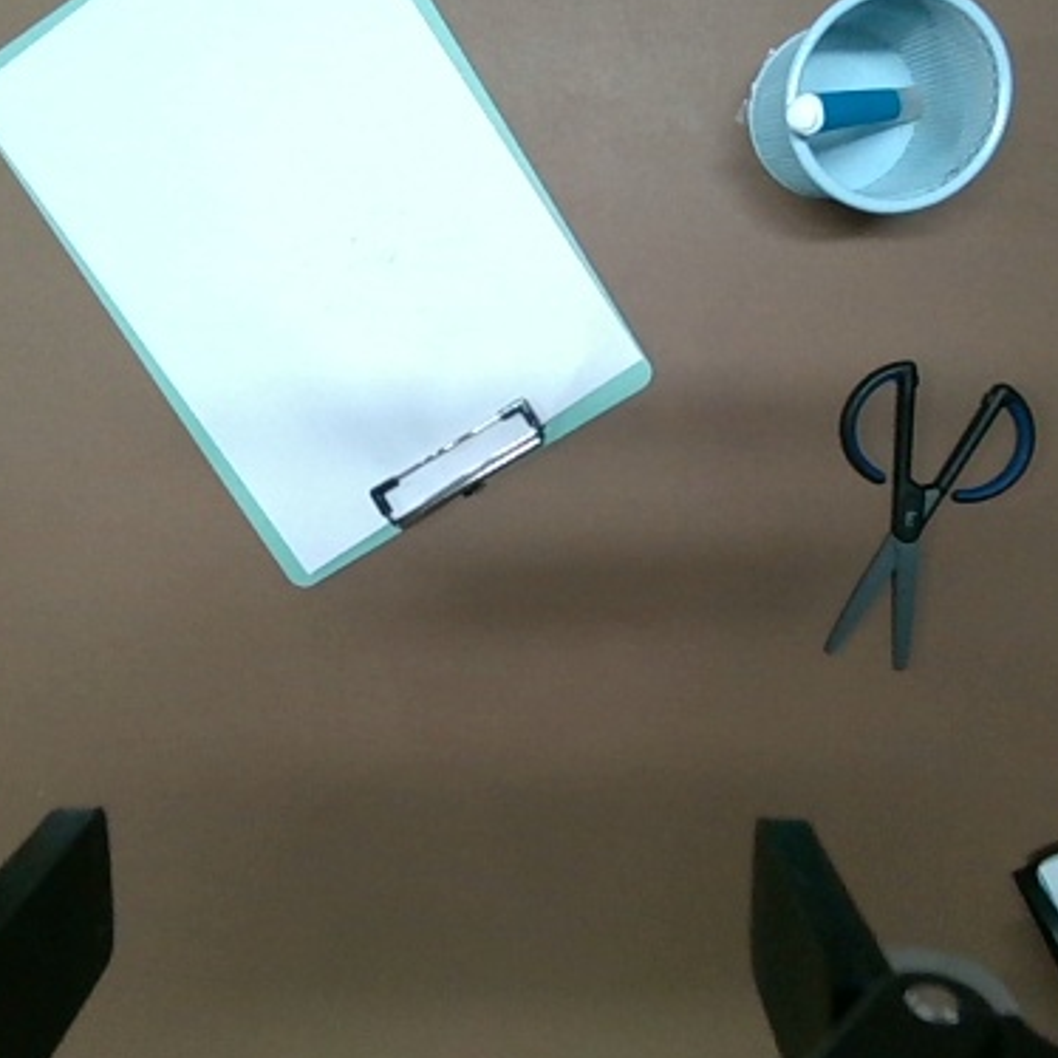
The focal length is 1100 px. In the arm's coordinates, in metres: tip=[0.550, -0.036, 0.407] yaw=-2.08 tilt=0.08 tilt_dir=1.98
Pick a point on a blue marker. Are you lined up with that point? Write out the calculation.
Blue marker: at (818, 114)
Where the gripper would land: (520, 425)
Error right in the image ≈ 0.119 m
Error up in the image ≈ 0.139 m
Image right, in the arm's axes = (cos(yaw), sin(yaw)) = (cos(-2.08), sin(-2.08)) = (-0.487, -0.873)
Image up, in the arm's axes = (-sin(yaw), cos(yaw)) = (0.873, -0.487)
Move = error right × image right + error up × image up = 0.119 × (-0.487, -0.873) + 0.139 × (0.873, -0.487) = (0.063, -0.172) m
Goal = tip + move = (0.550, -0.036) + (0.063, -0.172) = (0.613, -0.208) m
Length of the move = √(0.063² + (-0.172)²) = 0.183 m
Lined up (within 0.02 m)? 0.183 ≥ 0.02, so no
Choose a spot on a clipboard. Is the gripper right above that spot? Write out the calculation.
Clipboard: at (258, 137)
Where the gripper would land: (520, 425)
Error right in the image ≈ -0.128 m
Error up in the image ≈ 0.145 m
Image right, in the arm's axes = (cos(yaw), sin(yaw)) = (cos(-2.08), sin(-2.08)) = (-0.487, -0.873)
Image up, in the arm's axes = (-sin(yaw), cos(yaw)) = (0.873, -0.487)
Move = error right × image right + error up × image up = -0.128 × (-0.487, -0.873) + 0.145 × (0.873, -0.487) = (0.189, 0.041) m
Goal = tip + move = (0.550, -0.036) + (0.189, 0.041) = (0.739, 0.005) m
Length of the move = √(0.189² + 0.041²) = 0.193 m
Lined up (within 0.02 m)? 0.193 ≥ 0.02, so no
